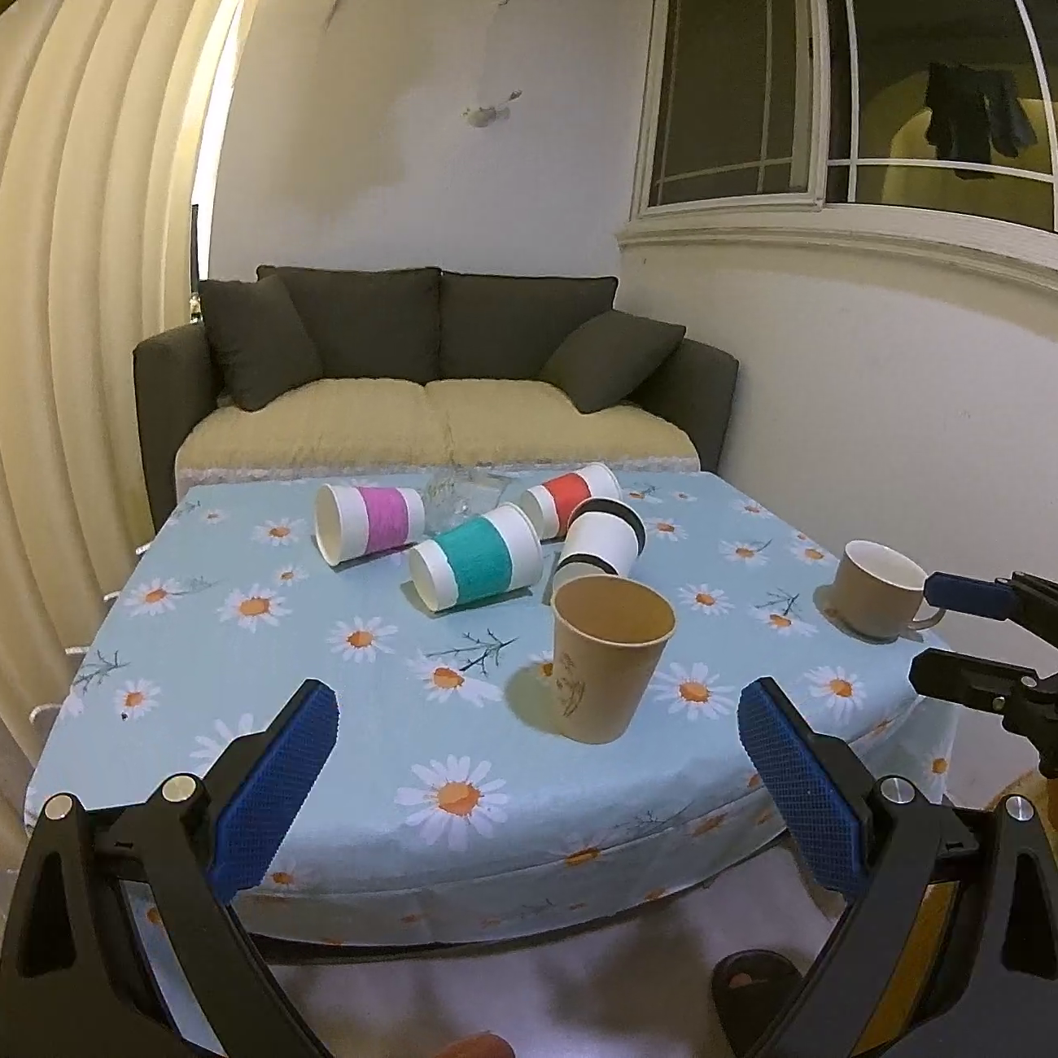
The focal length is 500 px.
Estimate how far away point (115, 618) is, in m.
0.31
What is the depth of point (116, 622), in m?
0.30
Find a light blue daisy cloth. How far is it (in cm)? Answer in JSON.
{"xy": [450, 820], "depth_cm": 23.2}
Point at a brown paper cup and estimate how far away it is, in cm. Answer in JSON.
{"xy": [613, 626], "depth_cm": 30.4}
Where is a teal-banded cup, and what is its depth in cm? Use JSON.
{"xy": [491, 556], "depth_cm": 38.5}
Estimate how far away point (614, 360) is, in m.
1.17
